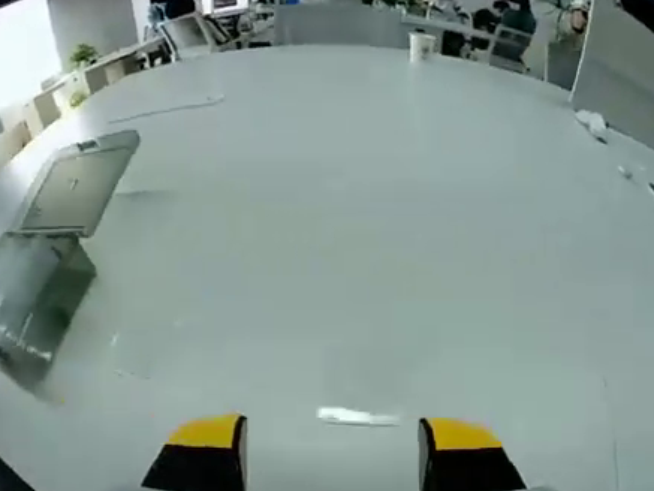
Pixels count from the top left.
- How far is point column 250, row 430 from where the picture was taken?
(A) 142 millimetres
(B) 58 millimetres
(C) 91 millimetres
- A
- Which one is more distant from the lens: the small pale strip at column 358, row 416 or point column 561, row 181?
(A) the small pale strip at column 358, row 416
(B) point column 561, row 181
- B
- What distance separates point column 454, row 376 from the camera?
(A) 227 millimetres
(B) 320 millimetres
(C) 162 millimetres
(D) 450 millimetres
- C
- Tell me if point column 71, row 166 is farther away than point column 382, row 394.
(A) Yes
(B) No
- A
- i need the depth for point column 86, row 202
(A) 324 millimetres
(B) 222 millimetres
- B
